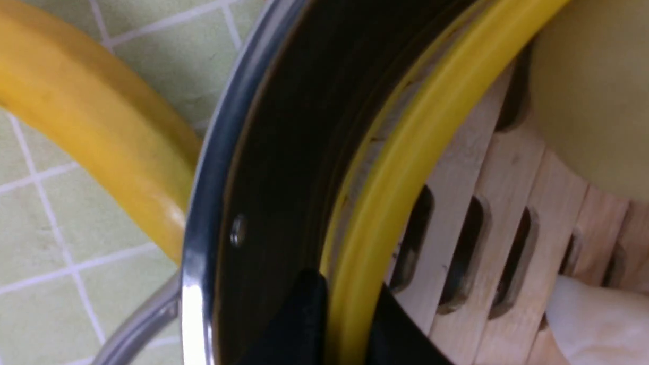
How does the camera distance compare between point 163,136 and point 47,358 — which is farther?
point 47,358

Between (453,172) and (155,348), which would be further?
(155,348)

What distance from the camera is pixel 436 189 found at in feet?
0.455

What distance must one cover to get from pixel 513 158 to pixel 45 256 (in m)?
0.177

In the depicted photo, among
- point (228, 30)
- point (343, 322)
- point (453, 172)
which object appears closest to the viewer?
point (343, 322)

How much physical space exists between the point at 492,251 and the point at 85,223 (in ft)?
0.492

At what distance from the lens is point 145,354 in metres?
0.193

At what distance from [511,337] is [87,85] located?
15.3cm

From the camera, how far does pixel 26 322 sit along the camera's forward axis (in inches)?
7.70

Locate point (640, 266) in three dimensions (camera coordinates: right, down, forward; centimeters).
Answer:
(9.6, 2.6, 14.5)

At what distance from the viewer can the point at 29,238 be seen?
19.1cm

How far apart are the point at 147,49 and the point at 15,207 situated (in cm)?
8.2

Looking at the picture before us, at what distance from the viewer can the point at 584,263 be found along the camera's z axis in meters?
0.147

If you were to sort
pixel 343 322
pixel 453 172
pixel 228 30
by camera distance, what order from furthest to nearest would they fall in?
pixel 228 30
pixel 453 172
pixel 343 322

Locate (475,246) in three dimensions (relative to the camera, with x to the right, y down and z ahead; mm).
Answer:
(46, 20, 145)

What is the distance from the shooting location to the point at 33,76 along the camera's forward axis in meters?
0.150

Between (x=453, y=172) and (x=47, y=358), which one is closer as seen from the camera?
(x=453, y=172)

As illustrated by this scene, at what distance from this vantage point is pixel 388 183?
7.9 cm

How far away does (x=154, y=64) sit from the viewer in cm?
17.7

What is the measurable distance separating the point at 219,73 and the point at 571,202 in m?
0.125

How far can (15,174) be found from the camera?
0.188m

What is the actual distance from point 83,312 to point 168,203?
79mm

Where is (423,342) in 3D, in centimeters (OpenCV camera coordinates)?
(1.7, 2.7, 8.2)
